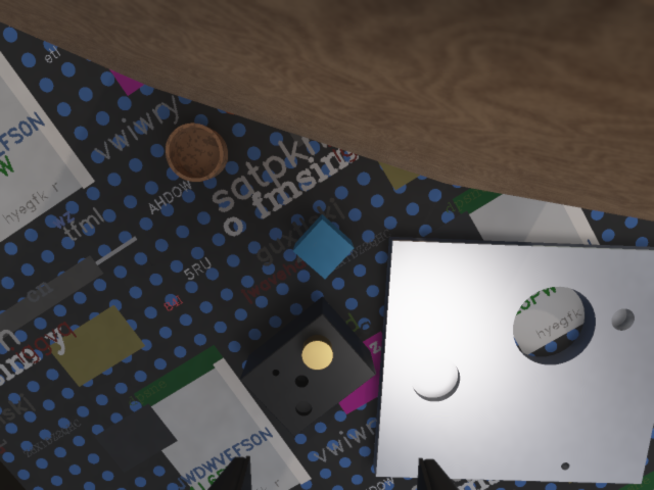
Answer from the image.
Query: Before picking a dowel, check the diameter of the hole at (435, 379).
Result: about 0.031 meters
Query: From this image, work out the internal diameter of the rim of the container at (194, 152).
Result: about 0.028 meters
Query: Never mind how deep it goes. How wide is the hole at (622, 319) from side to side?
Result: about 0.014 meters
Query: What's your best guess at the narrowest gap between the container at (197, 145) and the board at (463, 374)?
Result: about 0.107 meters
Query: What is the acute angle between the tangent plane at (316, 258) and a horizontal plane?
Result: about 0 deg
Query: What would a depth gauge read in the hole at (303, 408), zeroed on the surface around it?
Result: about 0.004 meters
